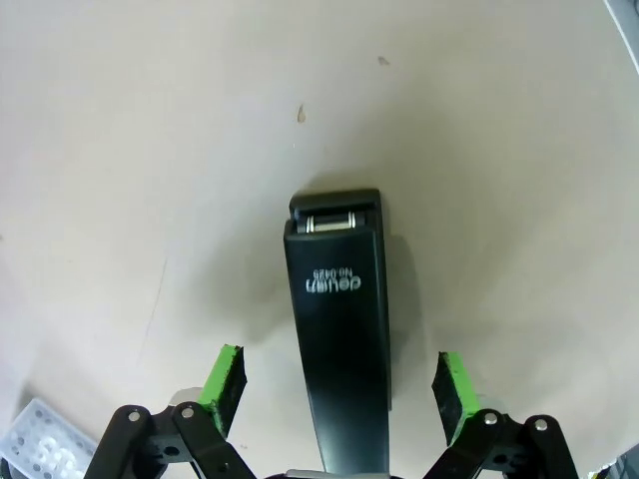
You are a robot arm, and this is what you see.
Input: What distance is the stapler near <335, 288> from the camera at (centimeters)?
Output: It's 10.9 cm away.
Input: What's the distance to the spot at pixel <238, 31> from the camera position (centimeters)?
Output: 10.8 cm, roughly.
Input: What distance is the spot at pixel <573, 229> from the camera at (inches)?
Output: It's 5.1 in away.
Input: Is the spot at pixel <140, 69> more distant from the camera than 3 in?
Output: yes
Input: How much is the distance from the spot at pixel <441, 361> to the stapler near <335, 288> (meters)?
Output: About 0.055 m.
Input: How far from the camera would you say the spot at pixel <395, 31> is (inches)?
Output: That's 4.1 in.
